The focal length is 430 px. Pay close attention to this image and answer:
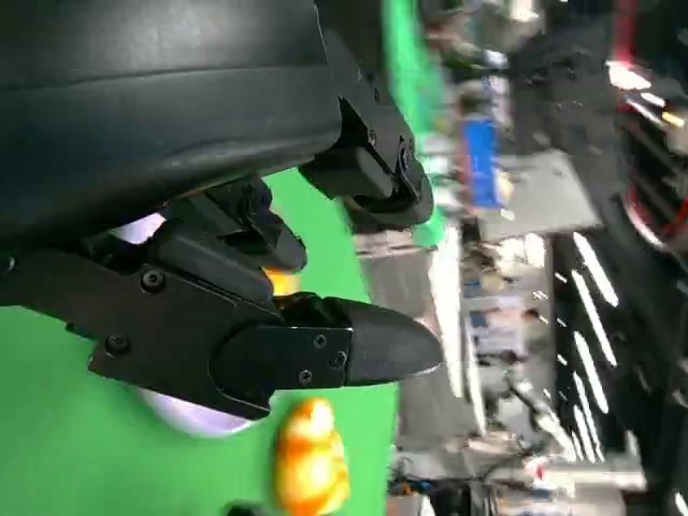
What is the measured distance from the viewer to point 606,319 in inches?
158.57

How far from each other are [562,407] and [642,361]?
875 millimetres

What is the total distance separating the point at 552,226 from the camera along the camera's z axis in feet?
4.674

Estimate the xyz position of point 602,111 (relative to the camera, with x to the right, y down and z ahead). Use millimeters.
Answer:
(1381, -814, 2291)

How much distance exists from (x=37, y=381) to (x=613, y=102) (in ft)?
9.128

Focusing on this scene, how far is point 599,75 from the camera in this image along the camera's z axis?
2259 mm

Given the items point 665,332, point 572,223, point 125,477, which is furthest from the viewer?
point 665,332

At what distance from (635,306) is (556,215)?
3.151m

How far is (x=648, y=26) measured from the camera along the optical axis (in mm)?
3073

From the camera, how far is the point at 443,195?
3.788ft

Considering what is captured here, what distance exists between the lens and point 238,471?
0.322m

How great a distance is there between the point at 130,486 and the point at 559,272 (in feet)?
13.944

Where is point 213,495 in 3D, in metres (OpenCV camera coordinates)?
(-0.095, 0.165, 0.292)

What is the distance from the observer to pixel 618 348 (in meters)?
4.060

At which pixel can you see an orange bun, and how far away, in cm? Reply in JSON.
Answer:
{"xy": [310, 468], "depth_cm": 36.3}

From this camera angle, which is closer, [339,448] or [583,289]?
[339,448]

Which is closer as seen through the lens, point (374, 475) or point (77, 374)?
point (77, 374)

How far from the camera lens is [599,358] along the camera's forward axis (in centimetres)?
414.5
